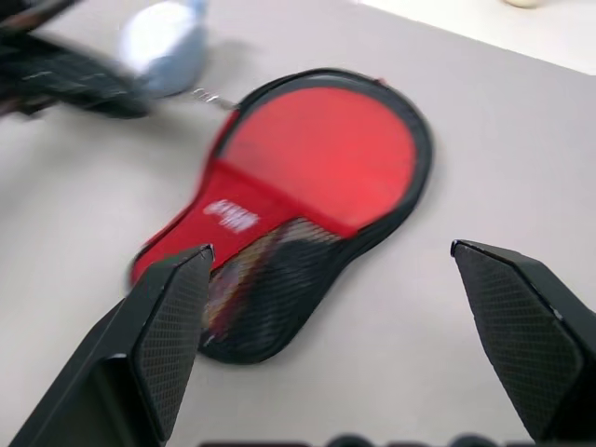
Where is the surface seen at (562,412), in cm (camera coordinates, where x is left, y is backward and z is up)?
(-4.7, -6.3, -3.2)

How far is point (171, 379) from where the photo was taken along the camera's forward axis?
73 mm

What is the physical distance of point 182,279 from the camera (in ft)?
0.263

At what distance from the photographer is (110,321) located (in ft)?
0.215

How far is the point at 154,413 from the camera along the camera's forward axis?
65 mm

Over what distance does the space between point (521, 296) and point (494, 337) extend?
15 millimetres

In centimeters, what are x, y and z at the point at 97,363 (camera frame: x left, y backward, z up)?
(3.1, -5.8, -2.2)

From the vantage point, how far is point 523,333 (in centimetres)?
7.2

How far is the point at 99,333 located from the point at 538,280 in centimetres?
8.3

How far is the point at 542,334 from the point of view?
0.067 m

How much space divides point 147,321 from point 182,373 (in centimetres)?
2.0

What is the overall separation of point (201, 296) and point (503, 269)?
2.84 inches

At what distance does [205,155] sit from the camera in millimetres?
304

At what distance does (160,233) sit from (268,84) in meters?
0.162

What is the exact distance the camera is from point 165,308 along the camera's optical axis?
0.070m

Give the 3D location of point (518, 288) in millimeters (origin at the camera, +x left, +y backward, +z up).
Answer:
(-46, -74, -13)

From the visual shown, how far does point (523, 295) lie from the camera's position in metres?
0.072
